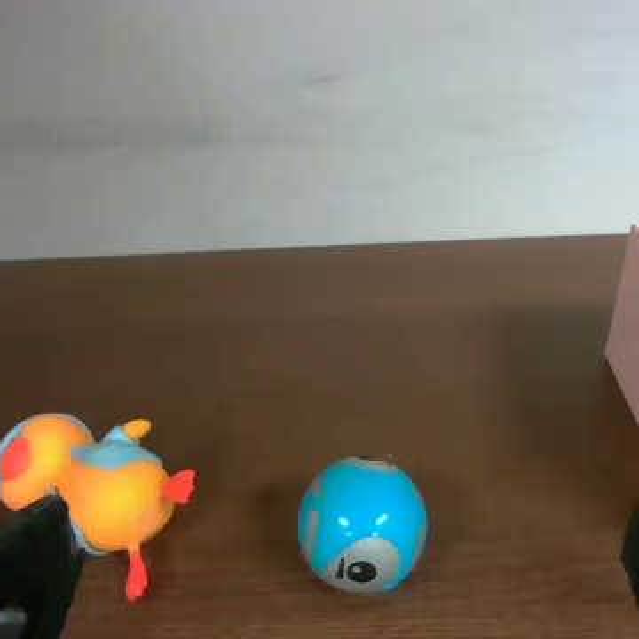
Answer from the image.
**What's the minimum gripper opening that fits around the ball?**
around 5.6 cm

